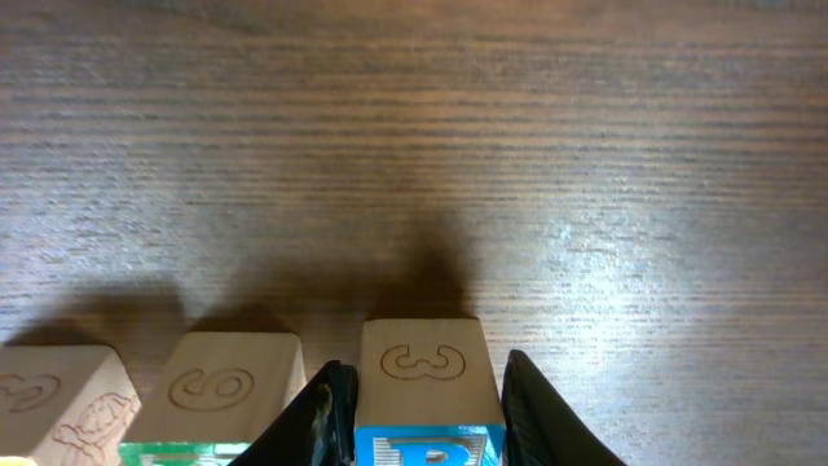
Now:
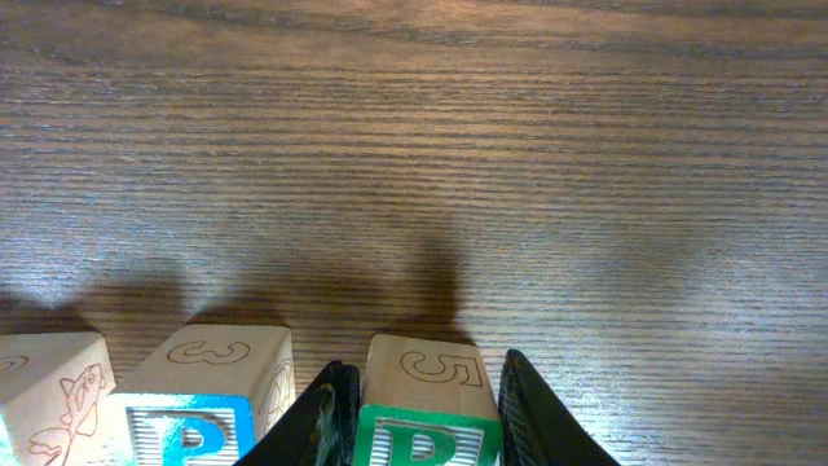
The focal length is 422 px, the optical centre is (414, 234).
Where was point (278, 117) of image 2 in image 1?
[515, 101]
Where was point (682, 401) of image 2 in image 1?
out of view
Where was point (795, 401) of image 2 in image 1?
out of view
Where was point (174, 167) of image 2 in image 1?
[374, 162]
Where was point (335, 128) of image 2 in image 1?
[582, 116]
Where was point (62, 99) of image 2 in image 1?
[235, 78]
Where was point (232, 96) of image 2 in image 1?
[460, 75]
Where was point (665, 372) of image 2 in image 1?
out of view
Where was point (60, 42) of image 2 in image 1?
out of view
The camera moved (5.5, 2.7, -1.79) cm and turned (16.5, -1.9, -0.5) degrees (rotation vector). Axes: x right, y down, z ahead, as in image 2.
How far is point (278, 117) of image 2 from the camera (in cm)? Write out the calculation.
Match in image 1: (515, 101)
Lens distortion: small
With the camera's turn undone = (515, 101) rotated by (-16.5, 1.9, 0.5) degrees = (526, 227)
Parallax in x = 526 - 278 = 248 px
Pixels from centre = 526 - 414 = 112 px
Depth = (focal length * move right - pixels from centre * move ahead) / parallax = (422 * 5.5 - 112 * (-1.79)) / 248 = (2321 - (-200.48)) / 248 = 2521.48 / 248 = 10.2 cm
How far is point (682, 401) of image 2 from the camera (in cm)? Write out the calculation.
Match in image 1: out of view, so can't triangulate
Depth ~ 12.1 cm
